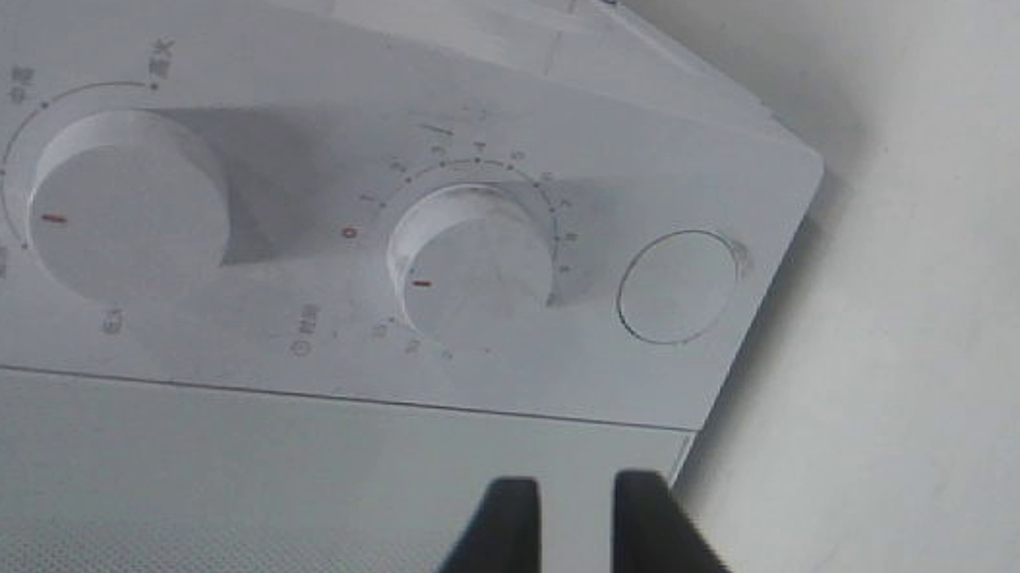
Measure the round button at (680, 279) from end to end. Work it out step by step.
Physical span ≈ 3.4 cm
Opposite edges: (650, 341), (704, 232)
Span in pixels = √((704 − 650)² + (341 − 232)²) = 122 px
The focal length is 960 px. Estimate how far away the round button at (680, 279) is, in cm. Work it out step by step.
Depth = focal length × physical span ÷ span in pixels = 960 × 3.4 ÷ 122 = 26.8 cm
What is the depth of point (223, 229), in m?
0.20
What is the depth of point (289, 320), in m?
0.23
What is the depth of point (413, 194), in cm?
22.4
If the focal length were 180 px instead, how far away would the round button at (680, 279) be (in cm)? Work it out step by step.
Depth = focal length × physical span ÷ span in pixels = 180 × 3.4 ÷ 122 = 5.0 cm
